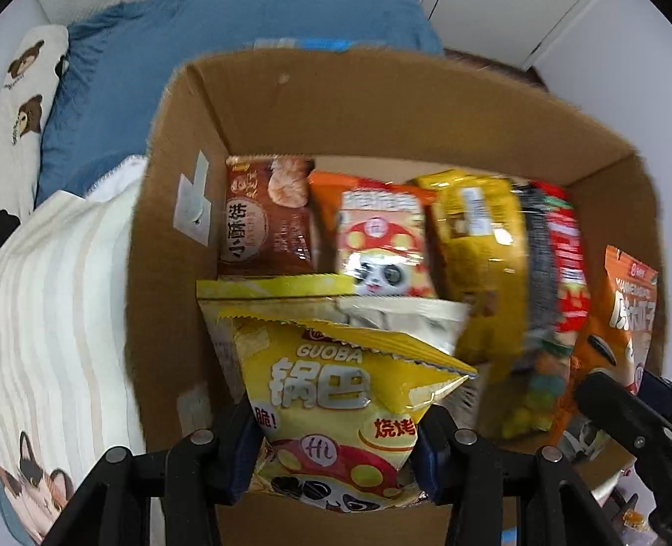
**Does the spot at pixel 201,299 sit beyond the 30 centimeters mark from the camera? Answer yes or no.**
No

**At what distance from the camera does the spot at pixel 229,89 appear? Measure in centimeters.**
13.6 centimeters

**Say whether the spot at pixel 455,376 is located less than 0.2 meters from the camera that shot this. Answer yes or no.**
Yes

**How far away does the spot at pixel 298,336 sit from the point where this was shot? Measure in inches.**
3.5 inches

